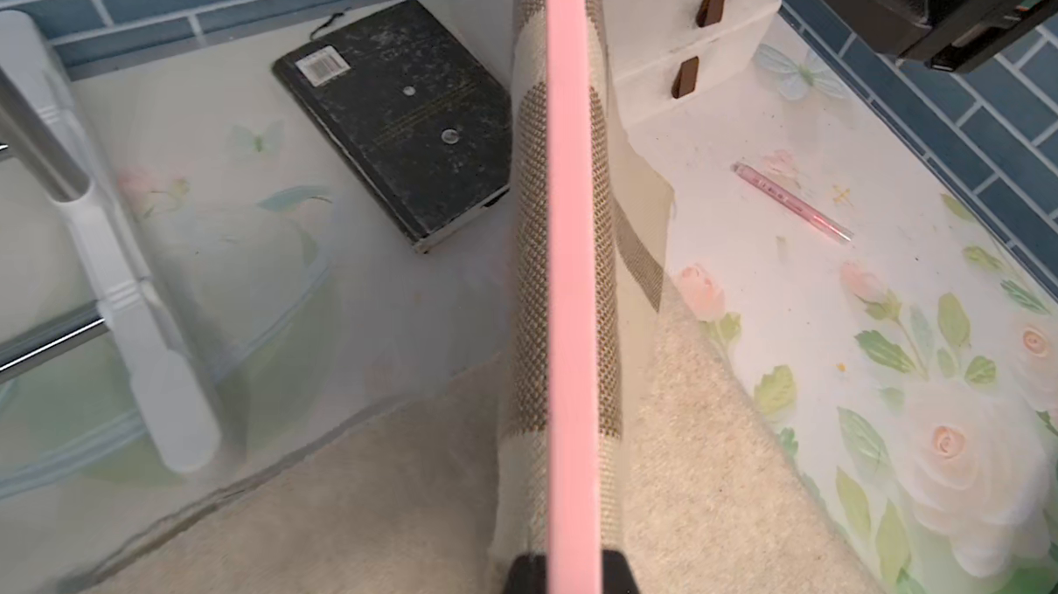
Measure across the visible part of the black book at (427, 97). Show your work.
Actual size ≈ 14.9 cm
Opposite edges: (346, 163), (476, 59)
Apparent size = √((476 - 346)² + (163 - 59)²) = 166 px
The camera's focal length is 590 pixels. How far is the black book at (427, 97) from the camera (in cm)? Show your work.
Distance = focal length × actual size / apparent size = 590 × 14.9 / 166 = 53.0 cm
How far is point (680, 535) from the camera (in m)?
0.396
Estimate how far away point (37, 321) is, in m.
0.391
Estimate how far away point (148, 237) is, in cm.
42.7
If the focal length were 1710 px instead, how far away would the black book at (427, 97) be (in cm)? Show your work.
Distance = focal length × actual size / apparent size = 1710 × 14.9 / 166 = 153.5 cm
